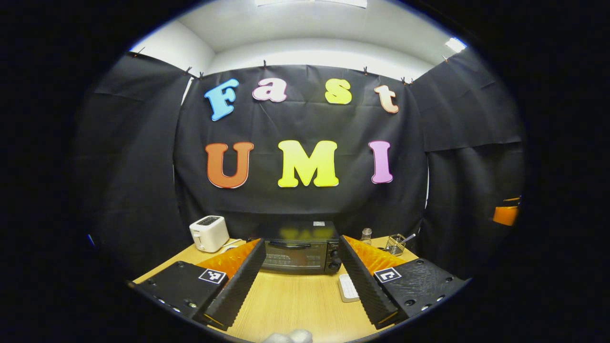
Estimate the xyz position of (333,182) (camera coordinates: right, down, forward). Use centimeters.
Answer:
(16.9, 5.1, 83.8)

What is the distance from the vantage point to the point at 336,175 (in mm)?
848

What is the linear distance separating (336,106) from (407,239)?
917 mm

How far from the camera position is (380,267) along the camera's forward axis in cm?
7.7

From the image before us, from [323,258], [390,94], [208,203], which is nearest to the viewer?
[323,258]

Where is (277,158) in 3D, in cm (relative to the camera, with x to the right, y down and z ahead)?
(-14.2, -10.0, 83.1)

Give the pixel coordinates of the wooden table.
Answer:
(295, 305)

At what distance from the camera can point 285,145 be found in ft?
2.75

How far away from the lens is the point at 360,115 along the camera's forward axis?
2.790 feet

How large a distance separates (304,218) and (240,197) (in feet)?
1.24

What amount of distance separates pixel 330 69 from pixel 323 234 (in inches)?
46.33

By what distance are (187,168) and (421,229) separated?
1.67 metres

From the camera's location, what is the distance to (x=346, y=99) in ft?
2.83

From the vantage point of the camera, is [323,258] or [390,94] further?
[390,94]

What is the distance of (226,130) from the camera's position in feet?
2.64

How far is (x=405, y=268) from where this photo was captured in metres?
0.06

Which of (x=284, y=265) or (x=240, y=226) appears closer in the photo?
(x=284, y=265)

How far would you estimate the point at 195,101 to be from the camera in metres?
0.75
